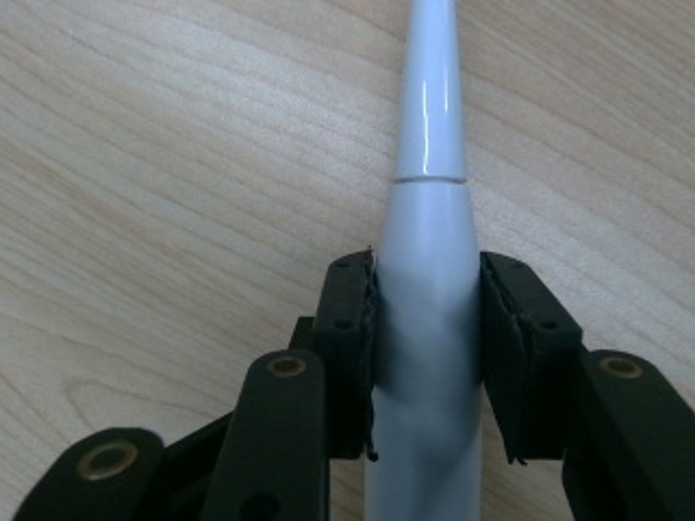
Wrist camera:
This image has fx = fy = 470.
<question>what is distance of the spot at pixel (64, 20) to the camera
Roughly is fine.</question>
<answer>125 mm</answer>
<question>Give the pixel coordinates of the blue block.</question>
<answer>blue block not visible</answer>
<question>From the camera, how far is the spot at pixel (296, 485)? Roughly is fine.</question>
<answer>50 mm</answer>
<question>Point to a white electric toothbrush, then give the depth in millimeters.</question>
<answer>(424, 270), 86 mm</answer>
